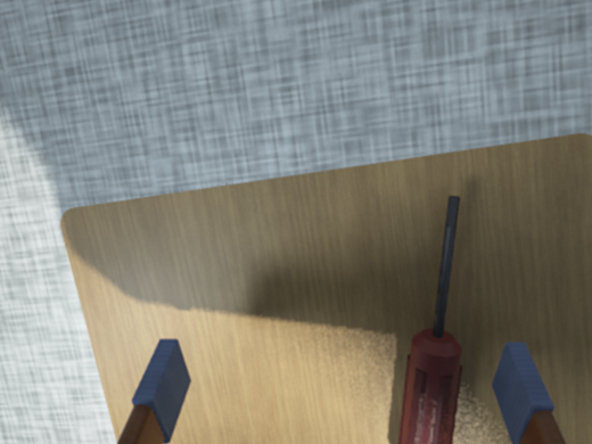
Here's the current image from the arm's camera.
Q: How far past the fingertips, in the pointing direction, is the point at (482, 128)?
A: Roughly 44 millimetres ahead of the tips.
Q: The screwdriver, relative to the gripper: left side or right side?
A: I'd say right.
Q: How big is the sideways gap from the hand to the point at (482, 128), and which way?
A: About 47 millimetres to the right, I think.
